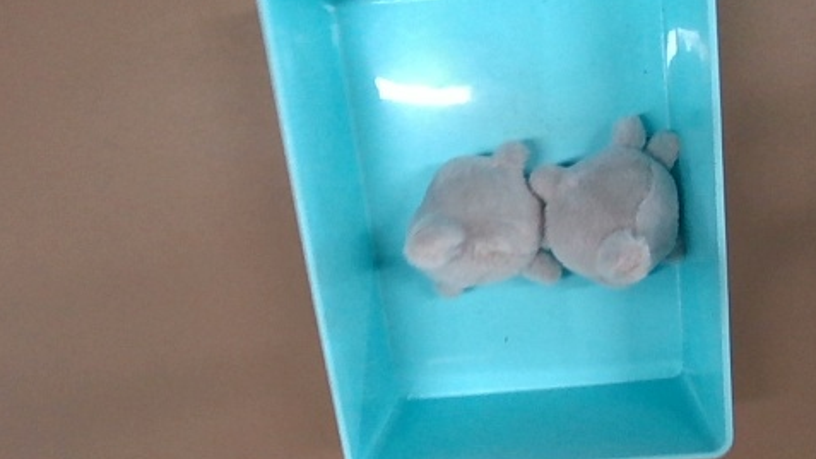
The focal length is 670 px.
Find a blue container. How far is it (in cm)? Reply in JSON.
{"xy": [353, 357], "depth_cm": 43.8}
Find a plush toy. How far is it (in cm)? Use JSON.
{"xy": [553, 218], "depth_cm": 42.9}
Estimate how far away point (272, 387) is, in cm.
52.2
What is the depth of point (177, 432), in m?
0.536
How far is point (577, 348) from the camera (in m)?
0.501
